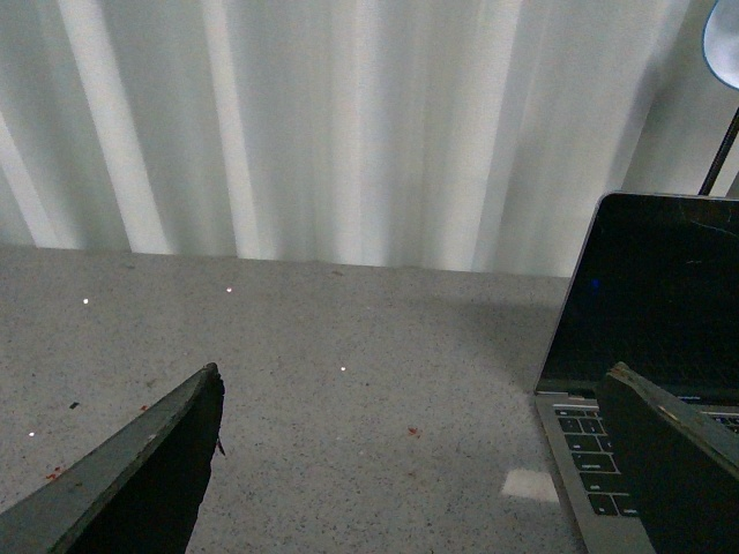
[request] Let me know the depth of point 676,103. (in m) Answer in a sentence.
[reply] Point 676,103 sits 0.529 metres from the camera.
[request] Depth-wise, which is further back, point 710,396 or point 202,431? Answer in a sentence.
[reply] Measured from the camera, the farther of point 710,396 and point 202,431 is point 710,396.
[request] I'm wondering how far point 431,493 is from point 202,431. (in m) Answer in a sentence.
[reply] The direct distance between point 202,431 and point 431,493 works out to 0.305 metres.
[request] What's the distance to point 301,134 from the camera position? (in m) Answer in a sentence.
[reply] Judging by eye, point 301,134 is 0.572 metres from the camera.
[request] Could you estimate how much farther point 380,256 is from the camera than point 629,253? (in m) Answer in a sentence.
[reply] The distance from the camera to point 380,256 exceeds that to point 629,253 by 0.289 metres.
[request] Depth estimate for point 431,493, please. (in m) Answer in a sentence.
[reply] The camera sees point 431,493 at a depth of 0.350 metres.
